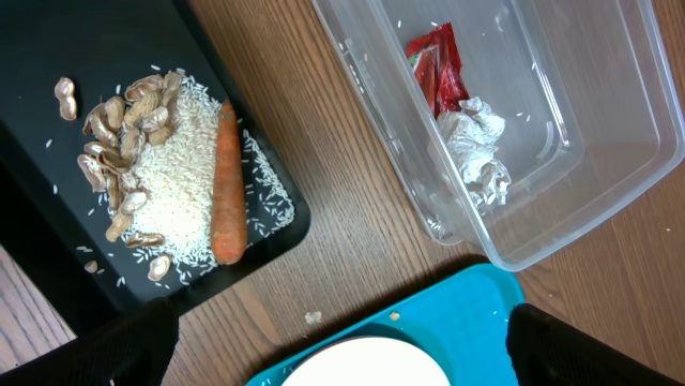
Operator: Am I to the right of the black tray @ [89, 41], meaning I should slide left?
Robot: yes
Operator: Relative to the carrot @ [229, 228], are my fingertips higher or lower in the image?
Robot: lower
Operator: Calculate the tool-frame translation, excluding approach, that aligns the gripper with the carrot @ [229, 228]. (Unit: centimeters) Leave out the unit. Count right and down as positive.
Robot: [-8.7, 6.7]
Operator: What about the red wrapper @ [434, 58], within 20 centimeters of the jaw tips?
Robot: no
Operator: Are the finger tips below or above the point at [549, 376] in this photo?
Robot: above
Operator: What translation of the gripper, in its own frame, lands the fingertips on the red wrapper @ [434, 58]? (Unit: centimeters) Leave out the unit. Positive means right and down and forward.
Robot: [7.5, -4.6, 24.0]
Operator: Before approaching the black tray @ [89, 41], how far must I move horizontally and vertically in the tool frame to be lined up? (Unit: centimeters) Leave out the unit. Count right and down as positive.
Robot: [-18.8, -6.2]
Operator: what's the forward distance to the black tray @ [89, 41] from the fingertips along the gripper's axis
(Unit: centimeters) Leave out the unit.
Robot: 20.6
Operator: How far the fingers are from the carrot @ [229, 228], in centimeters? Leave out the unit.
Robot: 18.9
